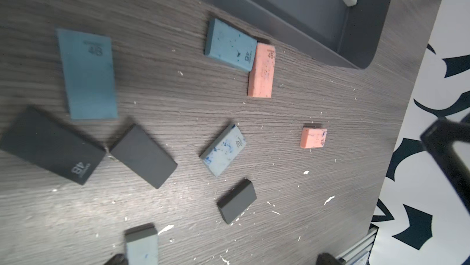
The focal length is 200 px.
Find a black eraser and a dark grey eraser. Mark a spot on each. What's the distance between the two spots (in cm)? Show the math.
Black eraser: pixel (36, 139), depth ~ 10.7 cm
Dark grey eraser: pixel (237, 201), depth ~ 21.0 cm
Offset across the image ~ 13.2 cm
Depth offset = 21.0 - 10.7 = 10.3 cm
Total distance = sqrt(offset across the image**2 + depth offset**2) = sqrt(13.2**2 + 10.3**2) = 16.7 cm
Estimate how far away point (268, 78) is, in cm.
19.0
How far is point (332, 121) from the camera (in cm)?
29.6
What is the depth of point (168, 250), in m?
0.186
